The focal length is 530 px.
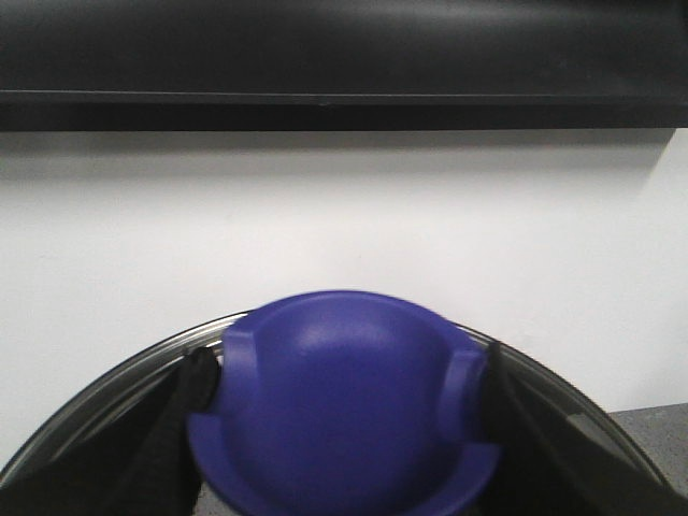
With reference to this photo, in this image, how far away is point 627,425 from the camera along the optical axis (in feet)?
1.667

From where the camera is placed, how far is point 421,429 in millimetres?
110

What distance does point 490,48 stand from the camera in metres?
0.341

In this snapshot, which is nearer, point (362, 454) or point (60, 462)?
point (60, 462)

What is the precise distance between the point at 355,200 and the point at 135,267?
0.563 feet

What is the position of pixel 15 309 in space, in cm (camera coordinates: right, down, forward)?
(-24.0, 5.3, 39.0)

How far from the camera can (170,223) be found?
388mm

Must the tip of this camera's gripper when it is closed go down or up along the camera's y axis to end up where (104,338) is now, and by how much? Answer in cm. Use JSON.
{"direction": "down", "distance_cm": 4.5}

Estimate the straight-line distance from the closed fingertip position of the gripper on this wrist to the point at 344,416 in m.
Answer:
0.006

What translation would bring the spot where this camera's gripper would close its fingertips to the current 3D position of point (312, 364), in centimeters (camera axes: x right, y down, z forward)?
(-0.7, -0.4, 0.4)

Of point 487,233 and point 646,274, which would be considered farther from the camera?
point 646,274

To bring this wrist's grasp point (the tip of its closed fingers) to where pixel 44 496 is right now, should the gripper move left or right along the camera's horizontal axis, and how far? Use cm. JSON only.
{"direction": "left", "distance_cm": 3.3}

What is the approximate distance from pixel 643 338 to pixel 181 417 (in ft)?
1.729

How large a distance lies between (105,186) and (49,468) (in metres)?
0.336

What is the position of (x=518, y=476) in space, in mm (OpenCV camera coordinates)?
(28, 39, 87)

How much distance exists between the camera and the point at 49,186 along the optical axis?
36.3 centimetres

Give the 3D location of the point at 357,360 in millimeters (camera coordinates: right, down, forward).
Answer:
(3, 29, 123)

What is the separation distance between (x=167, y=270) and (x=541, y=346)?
1.099 ft

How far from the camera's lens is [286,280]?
424 millimetres

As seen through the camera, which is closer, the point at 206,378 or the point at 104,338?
the point at 206,378

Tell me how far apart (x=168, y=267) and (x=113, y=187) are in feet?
0.230

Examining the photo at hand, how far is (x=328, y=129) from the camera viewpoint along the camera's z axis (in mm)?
324

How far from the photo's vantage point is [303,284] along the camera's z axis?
42.9 cm

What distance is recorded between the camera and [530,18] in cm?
35.1

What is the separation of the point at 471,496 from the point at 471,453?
1.2 cm

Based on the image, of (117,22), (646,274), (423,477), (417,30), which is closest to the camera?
(423,477)

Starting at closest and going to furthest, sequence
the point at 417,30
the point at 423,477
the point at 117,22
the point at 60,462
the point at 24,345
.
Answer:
the point at 60,462 < the point at 423,477 < the point at 117,22 < the point at 417,30 < the point at 24,345
